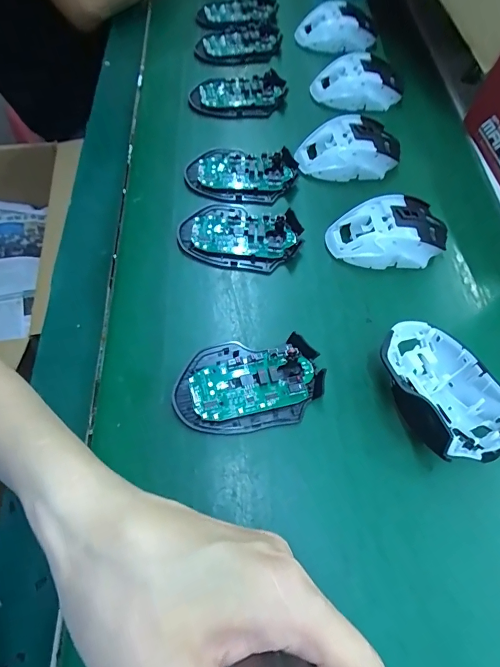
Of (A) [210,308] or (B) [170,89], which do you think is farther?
(B) [170,89]

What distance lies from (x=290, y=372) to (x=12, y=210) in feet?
2.298

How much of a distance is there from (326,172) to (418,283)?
151mm

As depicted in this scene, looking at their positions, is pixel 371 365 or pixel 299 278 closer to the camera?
pixel 371 365

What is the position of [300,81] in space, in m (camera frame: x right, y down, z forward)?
(0.063, -0.315, 0.495)

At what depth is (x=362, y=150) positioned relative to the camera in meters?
0.412

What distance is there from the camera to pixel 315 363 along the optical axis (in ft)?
1.073

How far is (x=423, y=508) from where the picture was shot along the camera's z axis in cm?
28.8

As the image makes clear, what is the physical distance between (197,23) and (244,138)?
0.212 metres

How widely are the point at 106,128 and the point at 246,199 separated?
183 mm

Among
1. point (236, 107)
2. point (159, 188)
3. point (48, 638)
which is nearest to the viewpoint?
point (48, 638)

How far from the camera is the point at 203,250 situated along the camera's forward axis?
0.373 m

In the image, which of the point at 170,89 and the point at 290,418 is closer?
the point at 290,418

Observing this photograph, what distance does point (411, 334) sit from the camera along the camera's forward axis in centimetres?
33.1

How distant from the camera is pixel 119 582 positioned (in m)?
0.122

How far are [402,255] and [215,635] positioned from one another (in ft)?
1.097

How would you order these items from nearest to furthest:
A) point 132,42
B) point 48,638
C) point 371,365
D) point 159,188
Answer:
point 48,638
point 371,365
point 159,188
point 132,42

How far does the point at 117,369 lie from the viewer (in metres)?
0.319

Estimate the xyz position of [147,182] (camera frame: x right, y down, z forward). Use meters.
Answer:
(-0.109, -0.161, 0.421)

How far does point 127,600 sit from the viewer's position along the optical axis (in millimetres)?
118

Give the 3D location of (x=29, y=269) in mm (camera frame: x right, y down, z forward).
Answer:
(-383, -112, 689)

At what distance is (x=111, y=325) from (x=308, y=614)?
11.00 inches

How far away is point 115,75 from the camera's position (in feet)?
1.566
